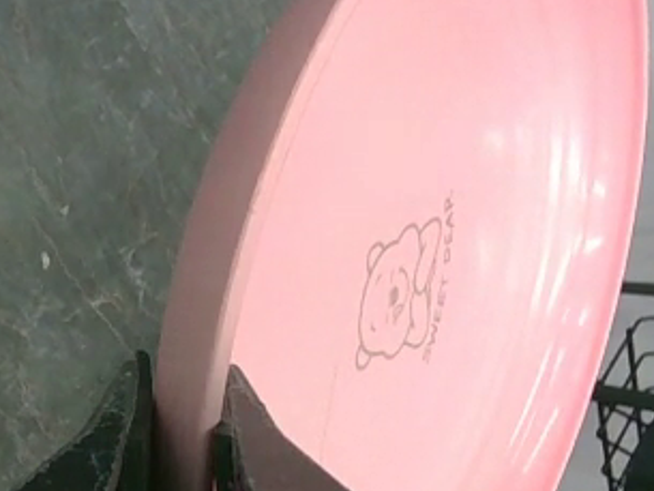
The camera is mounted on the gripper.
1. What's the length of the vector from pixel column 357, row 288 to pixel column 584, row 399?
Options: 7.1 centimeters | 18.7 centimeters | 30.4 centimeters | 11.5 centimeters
11.5 centimeters
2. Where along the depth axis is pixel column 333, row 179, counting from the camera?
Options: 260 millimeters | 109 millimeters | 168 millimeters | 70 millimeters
168 millimeters
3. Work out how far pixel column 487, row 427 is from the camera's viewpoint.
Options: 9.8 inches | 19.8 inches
9.8 inches
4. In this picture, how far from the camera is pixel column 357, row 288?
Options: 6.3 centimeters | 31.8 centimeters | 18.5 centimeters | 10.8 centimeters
18.5 centimeters
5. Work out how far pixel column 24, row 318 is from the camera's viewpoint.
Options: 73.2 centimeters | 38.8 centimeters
38.8 centimeters
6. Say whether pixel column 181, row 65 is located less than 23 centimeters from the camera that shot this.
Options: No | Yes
No
